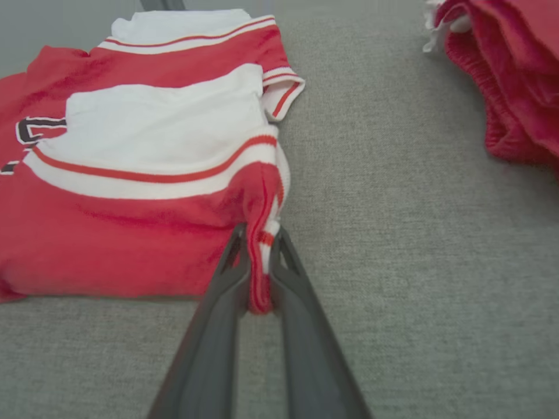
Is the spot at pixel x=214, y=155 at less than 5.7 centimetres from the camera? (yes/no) No
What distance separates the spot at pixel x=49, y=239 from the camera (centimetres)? 11.7 centimetres
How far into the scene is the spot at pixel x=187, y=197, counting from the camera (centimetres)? 12.0 centimetres
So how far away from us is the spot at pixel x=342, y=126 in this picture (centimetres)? 16.4 centimetres
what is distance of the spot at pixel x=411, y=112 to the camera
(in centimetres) 16.7 centimetres
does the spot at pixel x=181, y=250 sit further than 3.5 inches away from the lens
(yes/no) Yes
